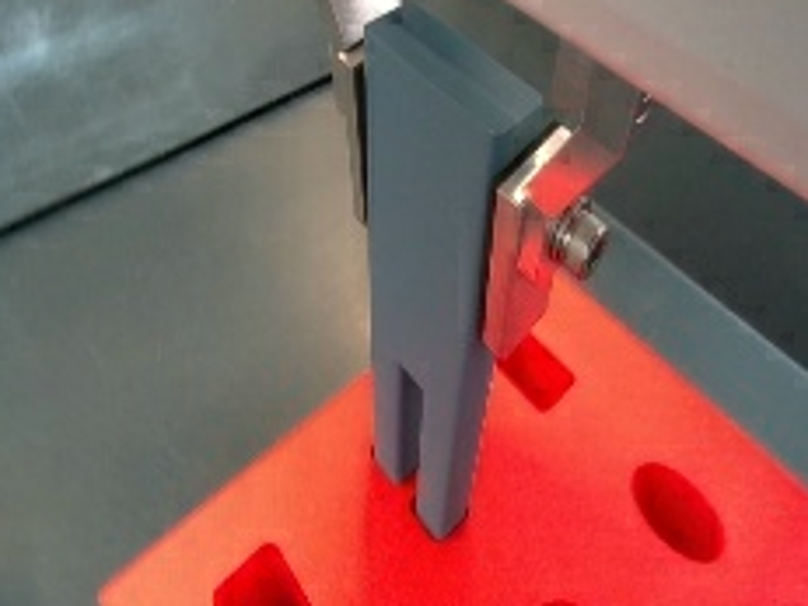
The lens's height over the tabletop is 24 cm.
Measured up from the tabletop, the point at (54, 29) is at 6 cm.
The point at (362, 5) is 18 cm above the tabletop.
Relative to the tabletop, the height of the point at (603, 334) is 5 cm.
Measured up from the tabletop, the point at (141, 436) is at 0 cm.
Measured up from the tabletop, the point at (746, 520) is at 5 cm.
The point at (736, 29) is 21 cm above the tabletop.
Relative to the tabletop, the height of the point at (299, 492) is 5 cm.
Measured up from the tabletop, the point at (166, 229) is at 0 cm.
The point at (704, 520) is 4 cm above the tabletop.
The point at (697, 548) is 4 cm above the tabletop.
